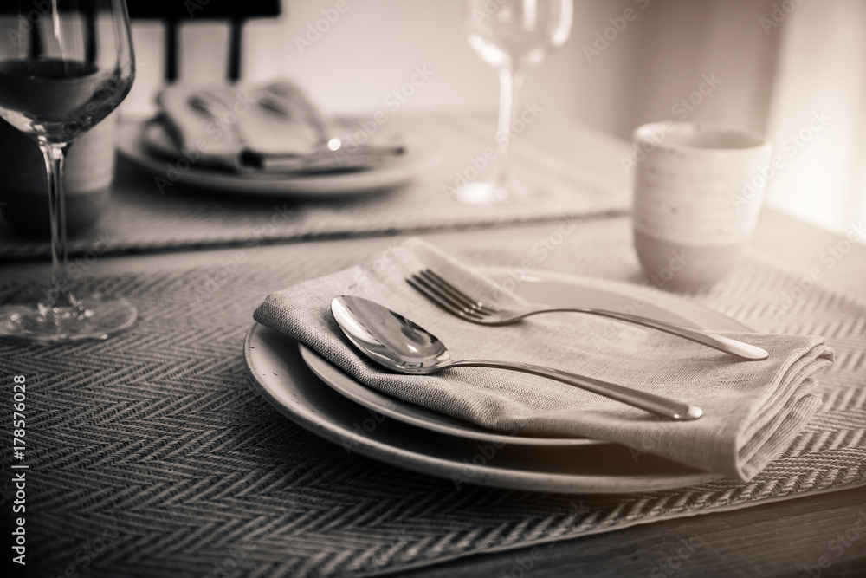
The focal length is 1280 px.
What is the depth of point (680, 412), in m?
0.53
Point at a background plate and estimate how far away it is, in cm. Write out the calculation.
Position in the image: (284, 181)
Endpoints: (120, 152), (427, 168)
Size in pixels = √((427 - 120)² + (168 - 152)²) = 307 px
True size ≈ 21.5 cm
Distance from the camera = focal length · true size / size in pixels = 1280 · 21.5 / 307 = 89.6 cm
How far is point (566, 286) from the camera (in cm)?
70.5
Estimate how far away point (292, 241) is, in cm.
84.4
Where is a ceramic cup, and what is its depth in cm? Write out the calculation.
Position in the image: (695, 198)
Endpoints: (676, 285), (713, 126)
Size in pixels = √((713 - 676)² + (285 - 126)²) = 163 px
True size ≈ 9.7 cm
Distance from the camera = focal length · true size / size in pixels = 1280 · 9.7 / 163 = 76.2 cm
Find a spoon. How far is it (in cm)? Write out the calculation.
Position in the image: (435, 354)
Endpoints: (336, 321), (702, 414)
Size in pixels = √((702 - 336)² + (414 - 321)²) = 378 px
True size ≈ 17.7 cm
Distance from the camera = focal length · true size / size in pixels = 1280 · 17.7 / 378 = 59.9 cm
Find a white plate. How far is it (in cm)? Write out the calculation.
Position in the image: (466, 453)
Endpoints: (268, 401), (746, 328)
Size in pixels = √((746 - 268)² + (401 - 328)²) = 484 px
True size ≈ 20.9 cm
Distance from the camera = focal length · true size / size in pixels = 1280 · 20.9 / 484 = 55.3 cm
